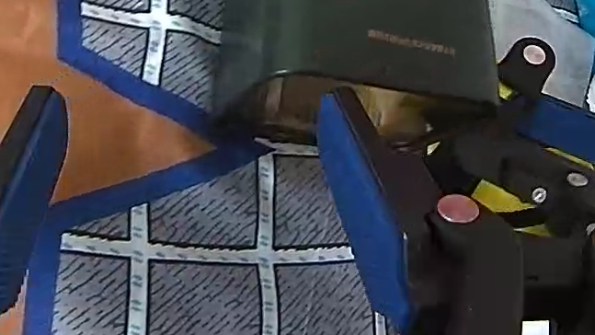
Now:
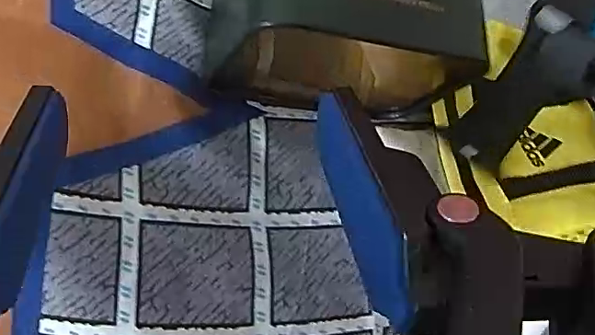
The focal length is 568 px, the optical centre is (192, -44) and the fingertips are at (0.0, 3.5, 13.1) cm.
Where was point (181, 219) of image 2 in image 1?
[189, 257]
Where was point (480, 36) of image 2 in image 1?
[491, 78]
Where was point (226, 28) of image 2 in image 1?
[235, 66]
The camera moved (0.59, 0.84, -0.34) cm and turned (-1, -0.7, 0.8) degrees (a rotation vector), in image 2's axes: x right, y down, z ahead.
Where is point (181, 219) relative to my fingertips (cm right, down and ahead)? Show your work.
Same point in image 1: (189, 257)
Lens distortion: too large to triangulate
Depth ≈ 16.2 cm
Right of the camera ≈ -0.3 cm
Down from the camera ≈ 8.1 cm
Offset = (right, down, depth) − fingertips = (-0.3, 8.1, 16.2) − (0.0, 3.5, 13.1) = (-0.3, 4.6, 3.1) cm
Between the fingers? no
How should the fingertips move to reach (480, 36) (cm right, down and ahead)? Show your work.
Same point in image 1: (491, 78)
Lens distortion: too large to triangulate
Depth ≈ 15.3 cm
Right of the camera ≈ 8.6 cm
Down from the camera ≈ 2.4 cm
Offset = (right, down, depth) − fingertips = (8.6, 2.4, 15.3) − (0.0, 3.5, 13.1) = (8.6, -1.1, 2.2) cm
Between the fingers? no
